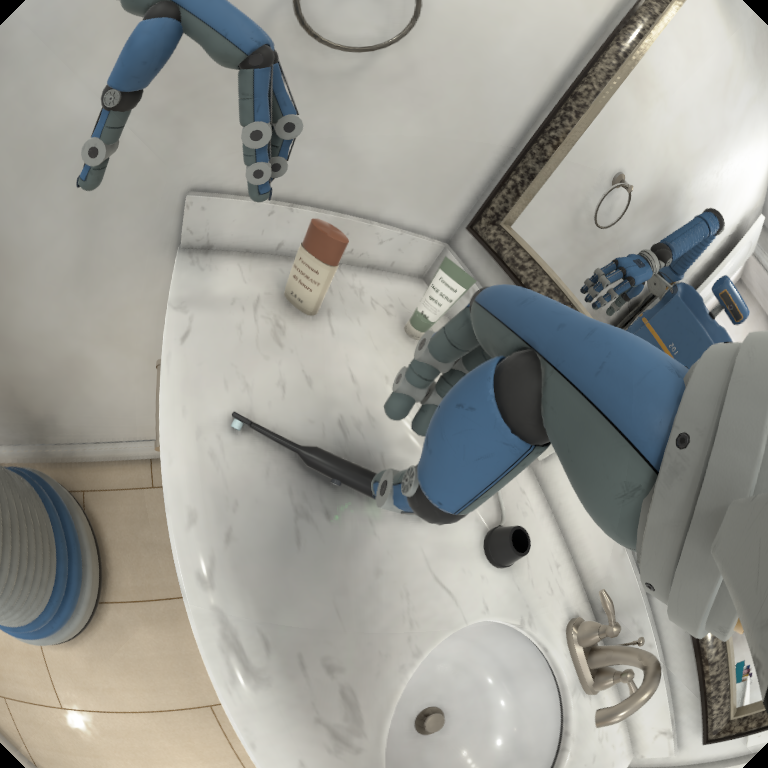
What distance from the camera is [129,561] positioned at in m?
0.697

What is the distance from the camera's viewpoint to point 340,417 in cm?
38.3

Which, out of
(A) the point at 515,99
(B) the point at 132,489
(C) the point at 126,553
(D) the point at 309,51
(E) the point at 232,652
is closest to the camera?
(E) the point at 232,652

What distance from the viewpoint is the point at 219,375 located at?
337mm

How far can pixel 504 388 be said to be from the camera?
0.362ft

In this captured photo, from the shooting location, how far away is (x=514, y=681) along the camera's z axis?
1.067ft

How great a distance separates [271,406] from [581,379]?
1.072ft

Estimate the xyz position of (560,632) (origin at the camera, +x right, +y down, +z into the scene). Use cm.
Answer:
(26.1, 36.8, 31.4)

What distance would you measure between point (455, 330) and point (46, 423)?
3.778 feet

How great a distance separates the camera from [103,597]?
56.9cm

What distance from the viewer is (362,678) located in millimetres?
208

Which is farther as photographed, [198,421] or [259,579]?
[198,421]

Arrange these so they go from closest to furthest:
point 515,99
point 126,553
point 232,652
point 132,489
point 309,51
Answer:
point 232,652 → point 309,51 → point 515,99 → point 126,553 → point 132,489

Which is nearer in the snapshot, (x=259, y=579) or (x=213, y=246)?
(x=259, y=579)

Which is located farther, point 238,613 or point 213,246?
point 213,246

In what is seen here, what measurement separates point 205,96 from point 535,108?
0.568m

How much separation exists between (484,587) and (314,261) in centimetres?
47.7

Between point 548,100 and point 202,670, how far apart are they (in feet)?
5.711

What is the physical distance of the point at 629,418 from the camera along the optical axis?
0.063 meters

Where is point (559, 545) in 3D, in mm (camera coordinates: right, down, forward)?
(287, 264, 416)

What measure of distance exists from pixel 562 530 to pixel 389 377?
1.271ft

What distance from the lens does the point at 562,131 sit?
1.191 feet

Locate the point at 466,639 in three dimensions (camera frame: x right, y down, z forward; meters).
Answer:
(0.126, 0.390, 0.362)
